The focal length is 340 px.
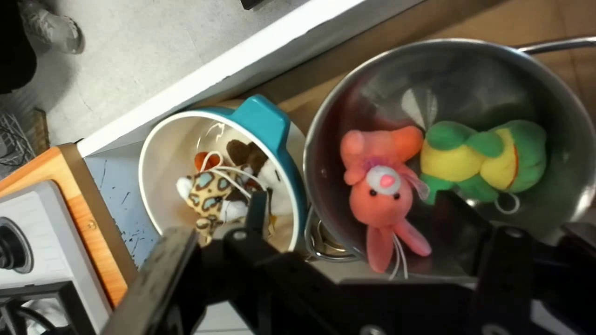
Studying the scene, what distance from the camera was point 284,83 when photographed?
0.251 metres

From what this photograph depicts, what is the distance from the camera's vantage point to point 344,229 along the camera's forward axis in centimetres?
19.5

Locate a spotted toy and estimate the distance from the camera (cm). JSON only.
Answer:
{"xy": [209, 190], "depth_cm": 21.4}

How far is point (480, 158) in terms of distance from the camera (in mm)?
174

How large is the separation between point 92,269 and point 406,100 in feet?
0.823

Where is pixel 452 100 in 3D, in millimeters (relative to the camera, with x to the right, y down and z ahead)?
(85, -37, 187)

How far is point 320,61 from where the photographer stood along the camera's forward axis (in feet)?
0.773

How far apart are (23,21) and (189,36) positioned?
533 millimetres

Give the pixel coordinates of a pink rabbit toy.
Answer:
(379,199)

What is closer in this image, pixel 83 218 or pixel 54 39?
pixel 83 218

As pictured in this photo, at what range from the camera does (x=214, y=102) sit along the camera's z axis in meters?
0.245

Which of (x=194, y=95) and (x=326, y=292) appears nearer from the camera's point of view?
(x=326, y=292)

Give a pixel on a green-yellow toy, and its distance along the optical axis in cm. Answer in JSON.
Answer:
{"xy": [459, 160], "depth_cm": 17.7}

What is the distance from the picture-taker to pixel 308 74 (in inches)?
9.51

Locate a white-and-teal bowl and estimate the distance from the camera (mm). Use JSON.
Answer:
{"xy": [153, 185], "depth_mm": 268}

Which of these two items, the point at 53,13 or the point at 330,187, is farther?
the point at 53,13

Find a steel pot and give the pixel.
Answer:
(325, 105)

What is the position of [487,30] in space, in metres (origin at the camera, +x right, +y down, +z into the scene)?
(0.107, -0.077, 0.192)

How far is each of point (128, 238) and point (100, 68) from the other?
3.098 ft

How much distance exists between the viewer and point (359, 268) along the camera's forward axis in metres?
0.234

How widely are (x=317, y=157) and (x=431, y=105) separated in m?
0.071

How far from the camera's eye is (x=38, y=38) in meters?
1.088
